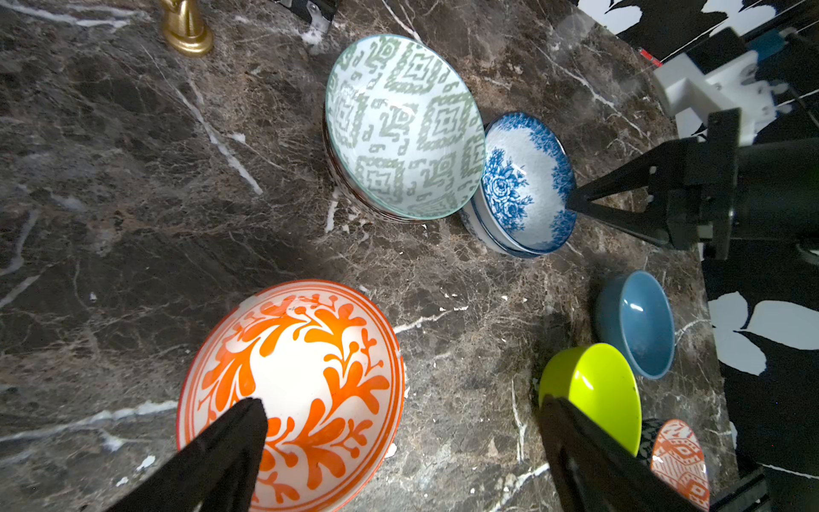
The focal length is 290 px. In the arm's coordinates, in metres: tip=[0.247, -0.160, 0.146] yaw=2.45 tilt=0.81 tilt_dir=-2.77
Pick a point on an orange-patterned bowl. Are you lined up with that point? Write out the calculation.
Orange-patterned bowl: at (303, 349)
Going straight down, the gripper lands at: (323, 362)
Gap right in the image ≈ -0.013 m
Gap up in the image ≈ 0.008 m
Image right, in the arm's axes = (cos(yaw), sin(yaw)) = (cos(2.45), sin(2.45)) = (-0.770, 0.638)
Image up, in the arm's axes = (-sin(yaw), cos(yaw)) = (-0.638, -0.770)
Move = gap right * image right + gap up * image up = -0.013 * (-0.770, 0.638) + 0.008 * (-0.638, -0.770) = (0.005, -0.014) m
Target = tip + move = (0.247, -0.160) + (0.005, -0.014) = (0.252, -0.174) m
Distance to move = sqrt(0.005^2 + (-0.014)^2) = 0.015 m
Lined up (within 0.02 m)? 0.015 < 0.02, so yes
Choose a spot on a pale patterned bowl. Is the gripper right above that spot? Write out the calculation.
Pale patterned bowl: at (405, 126)
Going straight down, the gripper lands at: (323, 362)
Gap right in the image ≈ 0.051 m
Gap up in the image ≈ 0.170 m
Image right, in the arm's axes = (cos(yaw), sin(yaw)) = (cos(2.45), sin(2.45)) = (-0.770, 0.638)
Image up, in the arm's axes = (-sin(yaw), cos(yaw)) = (-0.638, -0.770)
Move = gap right * image right + gap up * image up = 0.051 * (-0.770, 0.638) + 0.170 * (-0.638, -0.770) = (-0.148, -0.098) m
Target = tip + move = (0.247, -0.160) + (-0.148, -0.098) = (0.099, -0.258) m
Distance to move = sqrt((-0.148)^2 + (-0.098)^2) = 0.178 m
Lined up (within 0.02 m)? 0.178 >= 0.02, so no
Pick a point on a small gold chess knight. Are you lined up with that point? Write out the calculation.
Small gold chess knight: at (186, 30)
Going straight down, the gripper lands at: (323, 362)
Gap right in the image ≈ -0.101 m
Gap up in the image ≈ 0.199 m
Image right, in the arm's axes = (cos(yaw), sin(yaw)) = (cos(2.45), sin(2.45)) = (-0.770, 0.638)
Image up, in the arm's axes = (-sin(yaw), cos(yaw)) = (-0.638, -0.770)
Move = gap right * image right + gap up * image up = -0.101 * (-0.770, 0.638) + 0.199 * (-0.638, -0.770) = (-0.049, -0.218) m
Target = tip + move = (0.247, -0.160) + (-0.049, -0.218) = (0.198, -0.378) m
Distance to move = sqrt((-0.049)^2 + (-0.218)^2) = 0.223 m
Lined up (within 0.02 m)? 0.223 >= 0.02, so no
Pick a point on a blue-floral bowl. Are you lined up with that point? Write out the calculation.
Blue-floral bowl: at (527, 184)
Going straight down, the gripper lands at: (323, 362)
Gap right in the image ≈ 0.190 m
Gap up in the image ≈ 0.150 m
Image right, in the arm's axes = (cos(yaw), sin(yaw)) = (cos(2.45), sin(2.45)) = (-0.770, 0.638)
Image up, in the arm's axes = (-sin(yaw), cos(yaw)) = (-0.638, -0.770)
Move = gap right * image right + gap up * image up = 0.190 * (-0.770, 0.638) + 0.150 * (-0.638, -0.770) = (-0.242, 0.006) m
Target = tip + move = (0.247, -0.160) + (-0.242, 0.006) = (0.005, -0.154) m
Distance to move = sqrt((-0.242)^2 + 0.006^2) = 0.242 m
Lined up (within 0.02 m)? 0.242 >= 0.02, so no
